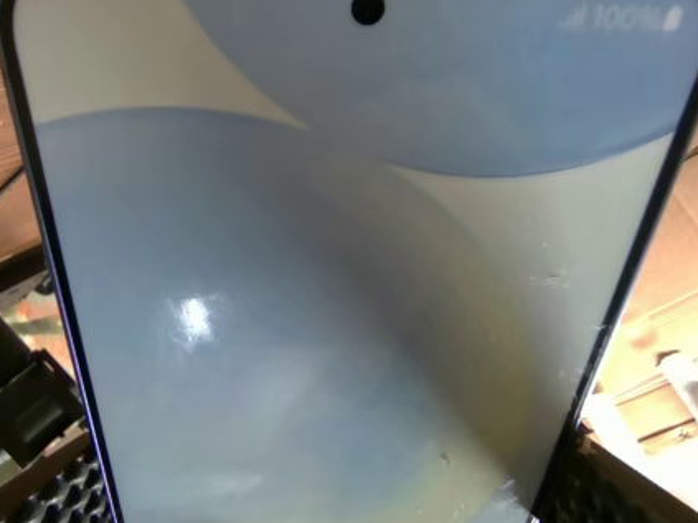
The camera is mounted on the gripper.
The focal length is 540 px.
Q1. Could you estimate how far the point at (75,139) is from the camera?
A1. 2.4 inches

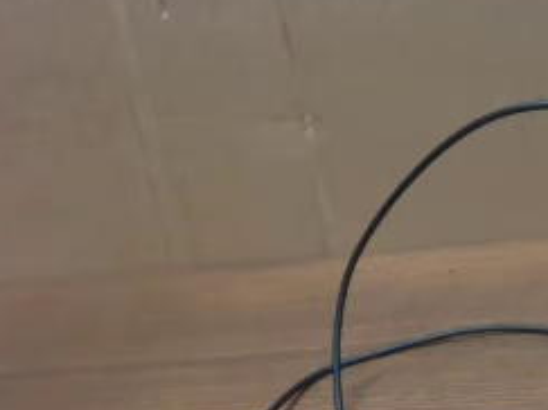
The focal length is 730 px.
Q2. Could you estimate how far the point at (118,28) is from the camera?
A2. 25.5 inches

